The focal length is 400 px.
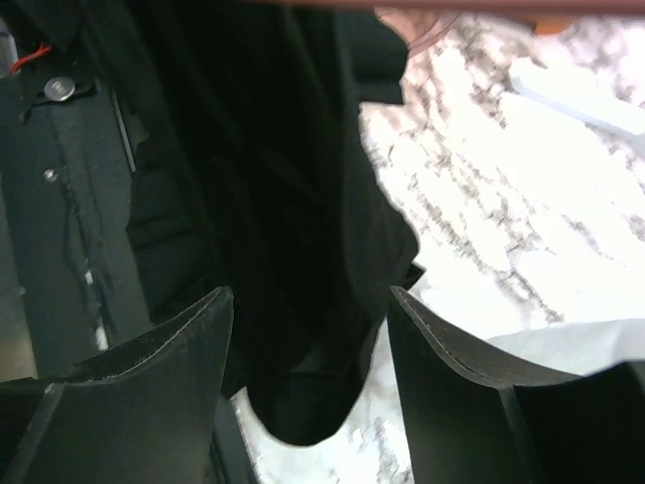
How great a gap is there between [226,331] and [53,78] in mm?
451

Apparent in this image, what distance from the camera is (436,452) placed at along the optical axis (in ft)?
0.269

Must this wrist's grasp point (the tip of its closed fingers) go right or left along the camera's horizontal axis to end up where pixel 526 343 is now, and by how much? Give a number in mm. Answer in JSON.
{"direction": "right", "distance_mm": 93}

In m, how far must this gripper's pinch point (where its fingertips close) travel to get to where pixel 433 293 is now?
0.269

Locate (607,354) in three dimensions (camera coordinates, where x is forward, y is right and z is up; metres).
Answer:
(0.137, 0.099, -0.039)

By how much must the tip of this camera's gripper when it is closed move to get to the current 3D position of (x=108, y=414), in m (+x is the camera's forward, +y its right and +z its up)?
(-0.087, -0.028, -0.007)

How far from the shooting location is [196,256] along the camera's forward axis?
0.363 metres

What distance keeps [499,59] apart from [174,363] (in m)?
0.528

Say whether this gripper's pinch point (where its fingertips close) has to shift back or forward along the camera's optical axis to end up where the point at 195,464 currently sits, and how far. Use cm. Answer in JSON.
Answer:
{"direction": "back", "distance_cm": 4.8}

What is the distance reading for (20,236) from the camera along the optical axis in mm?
381

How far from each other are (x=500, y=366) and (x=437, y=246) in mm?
343

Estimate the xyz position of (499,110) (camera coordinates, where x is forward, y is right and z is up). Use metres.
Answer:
(0.459, 0.204, 0.156)

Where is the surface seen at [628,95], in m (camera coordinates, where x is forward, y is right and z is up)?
(0.478, 0.371, 0.182)

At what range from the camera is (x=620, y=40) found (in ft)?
1.647

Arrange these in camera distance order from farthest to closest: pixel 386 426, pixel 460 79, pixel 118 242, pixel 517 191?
pixel 460 79 > pixel 517 191 > pixel 118 242 > pixel 386 426

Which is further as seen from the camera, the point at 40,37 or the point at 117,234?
the point at 40,37

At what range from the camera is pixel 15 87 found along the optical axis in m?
0.426

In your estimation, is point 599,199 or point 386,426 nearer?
point 386,426

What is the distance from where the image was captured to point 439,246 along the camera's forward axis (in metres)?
0.406

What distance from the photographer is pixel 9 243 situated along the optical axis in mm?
378

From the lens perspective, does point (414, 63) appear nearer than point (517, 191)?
No

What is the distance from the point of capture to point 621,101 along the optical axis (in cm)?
47.5

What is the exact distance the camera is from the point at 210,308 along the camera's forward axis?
11.9cm

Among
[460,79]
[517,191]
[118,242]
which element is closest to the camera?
[118,242]

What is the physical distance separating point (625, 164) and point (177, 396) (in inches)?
21.13

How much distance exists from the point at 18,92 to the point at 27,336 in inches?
10.46

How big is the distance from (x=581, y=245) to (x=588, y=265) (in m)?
0.022
